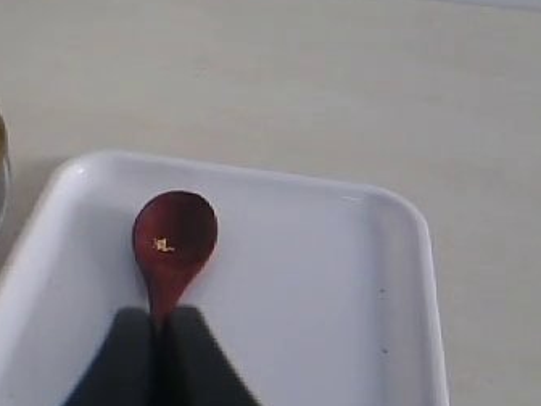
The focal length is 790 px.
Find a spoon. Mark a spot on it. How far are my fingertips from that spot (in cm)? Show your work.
Where the fingertips would meet: at (162, 359), depth ≈ 12.0 cm
Spoon: at (176, 224), depth ≈ 38.7 cm
Forward = object depth - fingertip depth = 38.7 - 12.0 = 26.7 cm
Right of the fingertips ≈ 0.5 cm
Down from the fingertips ≈ 0.5 cm
Total distance = √(forward² + right² + down²) = √(26.7² + 0.5² + 0.5²) = 26.7 cm
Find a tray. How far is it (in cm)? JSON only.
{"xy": [348, 369], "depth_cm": 33.8}
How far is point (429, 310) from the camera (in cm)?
35.6
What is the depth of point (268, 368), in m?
0.338
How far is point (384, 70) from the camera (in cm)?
54.5
